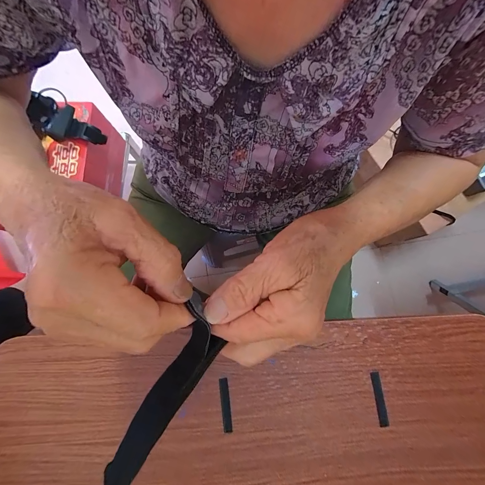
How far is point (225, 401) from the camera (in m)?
0.261
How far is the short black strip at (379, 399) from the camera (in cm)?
26.0
